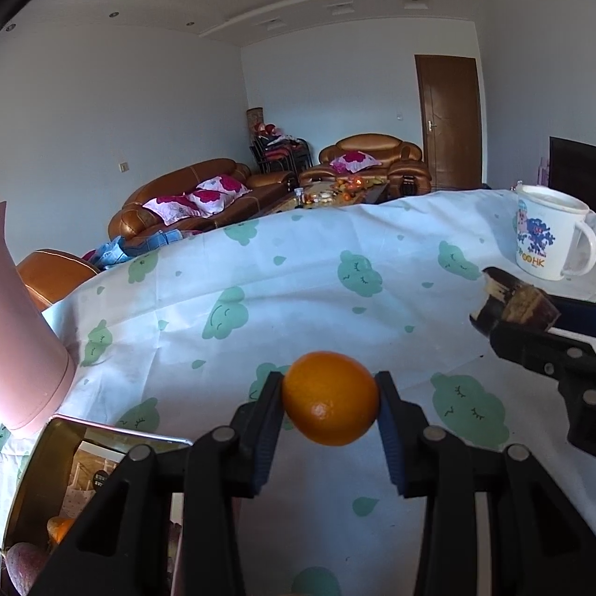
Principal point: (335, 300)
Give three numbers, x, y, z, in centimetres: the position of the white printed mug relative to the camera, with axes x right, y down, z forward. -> (23.3, -9.6, 22.6)
